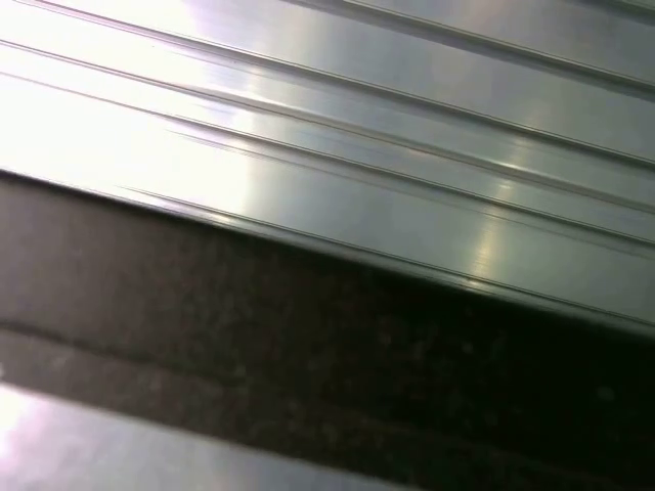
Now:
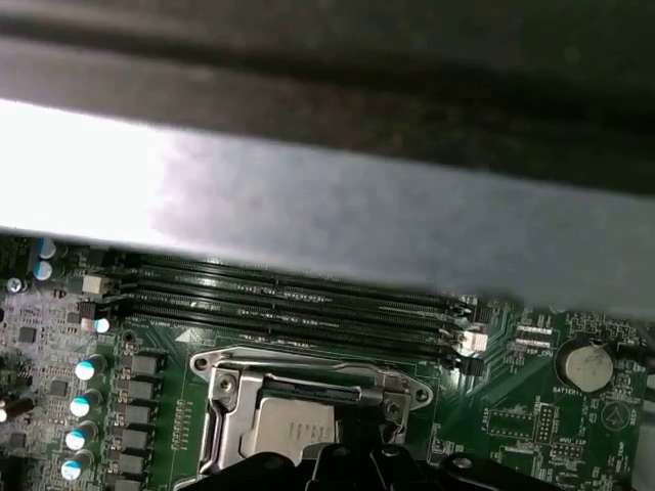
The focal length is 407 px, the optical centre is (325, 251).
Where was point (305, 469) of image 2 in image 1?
out of view
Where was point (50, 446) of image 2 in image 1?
out of view
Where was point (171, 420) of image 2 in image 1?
out of view
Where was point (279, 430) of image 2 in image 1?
out of view
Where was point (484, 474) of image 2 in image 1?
out of view
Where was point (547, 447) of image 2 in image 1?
out of view
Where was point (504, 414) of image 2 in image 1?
out of view
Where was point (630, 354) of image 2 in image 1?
out of view
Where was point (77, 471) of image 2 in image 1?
out of view
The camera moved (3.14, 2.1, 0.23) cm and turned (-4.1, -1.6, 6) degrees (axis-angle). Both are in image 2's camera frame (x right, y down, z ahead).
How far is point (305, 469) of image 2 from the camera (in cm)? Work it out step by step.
Same point in image 1: out of view, so can't triangulate
Estimated depth ≈ 10.5 cm
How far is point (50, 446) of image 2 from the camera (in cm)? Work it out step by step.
Same point in image 1: out of view, so can't triangulate
Estimated depth ≈ 17.1 cm
